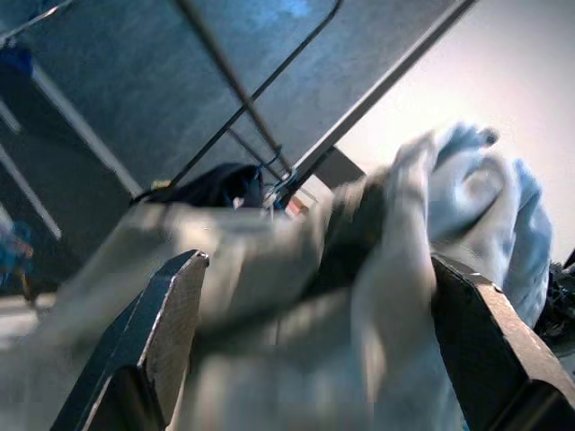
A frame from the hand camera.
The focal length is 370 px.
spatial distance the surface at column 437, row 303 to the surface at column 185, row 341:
6 cm
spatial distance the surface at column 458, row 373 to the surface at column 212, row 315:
7 cm
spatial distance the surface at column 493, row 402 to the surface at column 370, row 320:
3 cm
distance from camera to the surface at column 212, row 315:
12 cm
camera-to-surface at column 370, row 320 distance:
10 cm
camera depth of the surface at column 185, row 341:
9 cm
